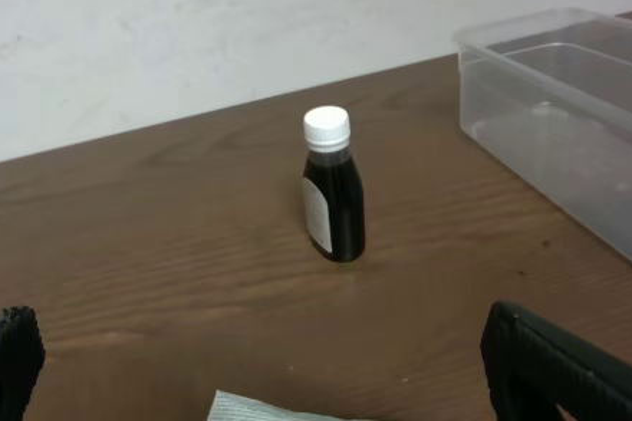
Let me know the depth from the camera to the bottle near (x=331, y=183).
around 31.3 centimetres
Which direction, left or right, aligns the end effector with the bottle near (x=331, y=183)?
right
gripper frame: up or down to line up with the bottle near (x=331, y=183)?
down
